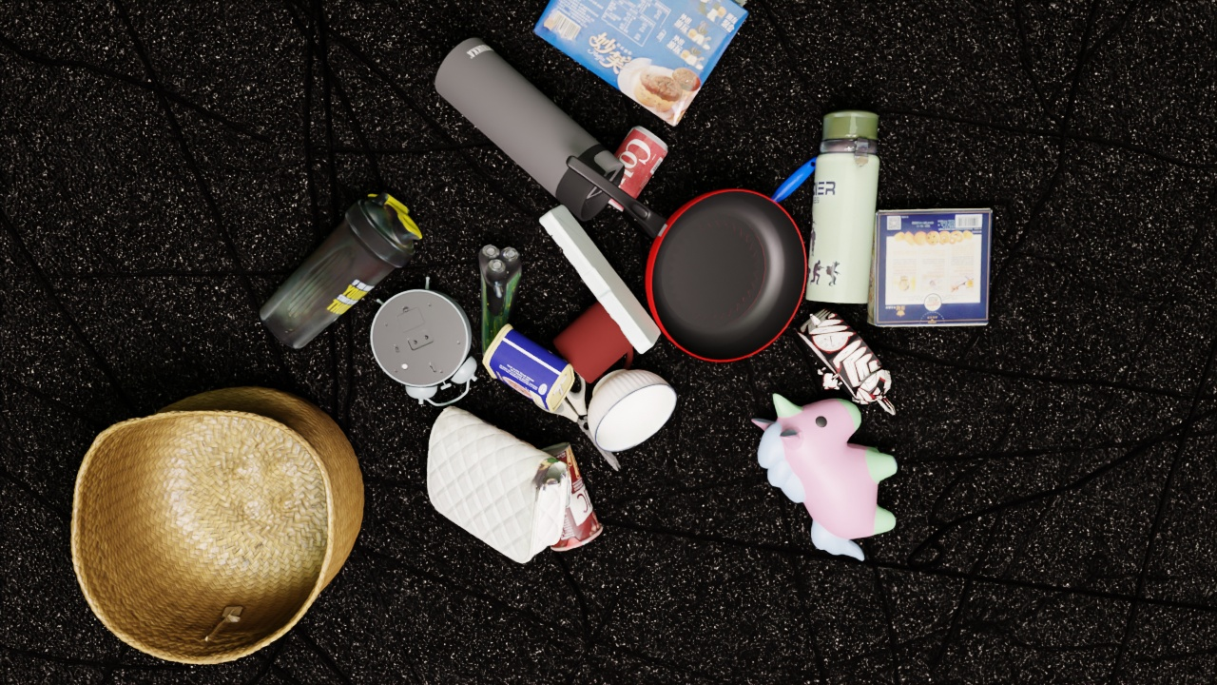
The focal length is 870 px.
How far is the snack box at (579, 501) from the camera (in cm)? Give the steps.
Edges: (568, 442), (577, 548)
True size ≈ 13.6 cm
Apparent size = √((577 - 568)² + (548 - 442)²) = 106 px
Depth = focal length × true size / apparent size = 870 × 13.6 / 106 = 111.6 cm
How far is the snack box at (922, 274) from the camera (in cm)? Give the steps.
Edges: (871, 267), (989, 267)
True size ≈ 14.9 cm
Apparent size = 989 - 871 = 118 px
Depth = focal length × true size / apparent size = 870 × 14.9 / 118 = 109.9 cm
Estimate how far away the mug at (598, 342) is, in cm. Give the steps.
Edges: (583, 312), (630, 366)
True size ≈ 9.1 cm
Apparent size = √((630 - 583)² + (366 - 312)²) = 72 px
Depth = focal length × true size / apparent size = 870 × 9.1 / 72 = 110.0 cm
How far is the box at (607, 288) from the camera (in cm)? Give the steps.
Edges: (550, 210), (652, 347)
True size ≈ 20.7 cm
Apparent size = √((652 - 550)² + (347 - 210)²) = 171 px
Depth = focal length × true size / apparent size = 870 × 20.7 / 171 = 105.3 cm
